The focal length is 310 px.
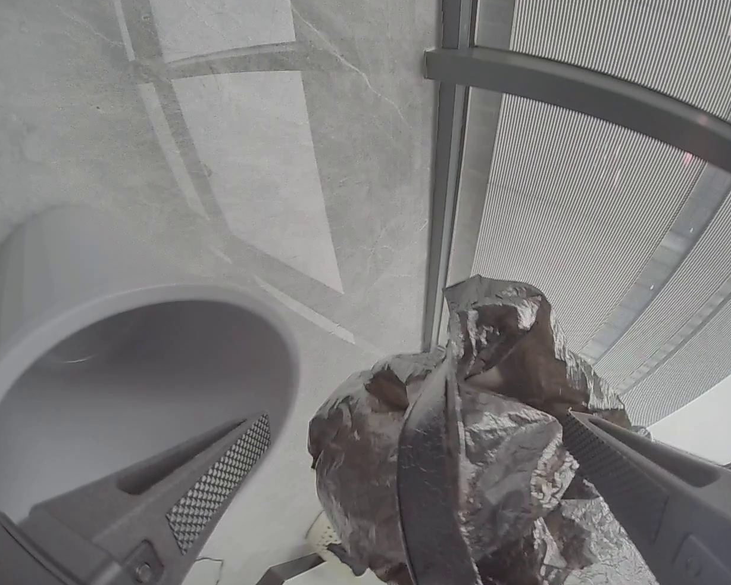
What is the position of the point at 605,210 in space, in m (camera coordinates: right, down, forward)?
(0.625, -0.208, 0.638)

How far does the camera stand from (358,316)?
2.713 ft

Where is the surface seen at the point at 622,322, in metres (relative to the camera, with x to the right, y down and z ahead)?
(0.848, 0.118, 0.811)

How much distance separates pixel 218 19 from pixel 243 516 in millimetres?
1036

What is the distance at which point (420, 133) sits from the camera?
2.249 feet

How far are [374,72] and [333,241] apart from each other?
327 mm

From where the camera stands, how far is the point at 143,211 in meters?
0.299

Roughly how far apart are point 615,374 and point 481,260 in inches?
28.83

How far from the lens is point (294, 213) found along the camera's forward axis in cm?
48.8

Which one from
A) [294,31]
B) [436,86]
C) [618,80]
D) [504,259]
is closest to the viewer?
[294,31]

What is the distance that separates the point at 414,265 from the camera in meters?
1.015

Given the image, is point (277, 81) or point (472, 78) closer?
point (277, 81)

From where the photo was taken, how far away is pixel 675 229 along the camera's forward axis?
0.527 meters

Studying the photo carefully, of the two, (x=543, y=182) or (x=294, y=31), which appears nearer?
(x=294, y=31)

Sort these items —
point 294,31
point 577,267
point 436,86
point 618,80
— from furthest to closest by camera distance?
point 577,267, point 436,86, point 618,80, point 294,31

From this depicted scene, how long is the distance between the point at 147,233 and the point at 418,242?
2.550ft

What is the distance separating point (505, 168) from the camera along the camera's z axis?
0.754 meters

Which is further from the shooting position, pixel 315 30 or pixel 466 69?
pixel 466 69

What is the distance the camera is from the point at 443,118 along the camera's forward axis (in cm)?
70.7

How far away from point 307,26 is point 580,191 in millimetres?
731

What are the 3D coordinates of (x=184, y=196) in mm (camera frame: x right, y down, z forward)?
(-216, -107, 331)

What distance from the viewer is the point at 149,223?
1.022 ft

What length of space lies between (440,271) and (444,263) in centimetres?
3.9
